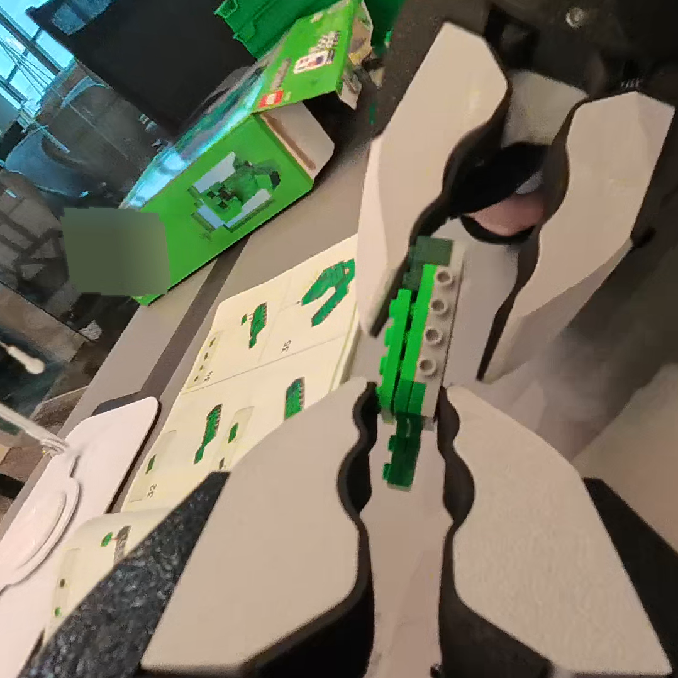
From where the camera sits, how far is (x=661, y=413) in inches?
5.79

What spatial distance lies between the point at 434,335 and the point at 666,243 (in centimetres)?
12.6

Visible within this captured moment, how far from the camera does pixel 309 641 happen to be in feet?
0.20

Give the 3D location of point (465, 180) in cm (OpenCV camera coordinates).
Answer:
(4.5, -5.2, 18.3)

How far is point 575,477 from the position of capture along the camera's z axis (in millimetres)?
86

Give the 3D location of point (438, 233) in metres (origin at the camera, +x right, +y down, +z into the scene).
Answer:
(0.061, -0.057, 0.304)

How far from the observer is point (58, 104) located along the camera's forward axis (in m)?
3.94

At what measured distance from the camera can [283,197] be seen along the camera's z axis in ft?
1.65

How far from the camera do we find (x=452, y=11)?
0.542ft

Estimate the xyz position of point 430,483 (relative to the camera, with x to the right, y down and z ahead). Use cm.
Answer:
(3.7, 5.8, 19.0)

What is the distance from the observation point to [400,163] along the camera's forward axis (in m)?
0.15

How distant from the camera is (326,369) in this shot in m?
0.29

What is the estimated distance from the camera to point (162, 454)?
35.6 centimetres
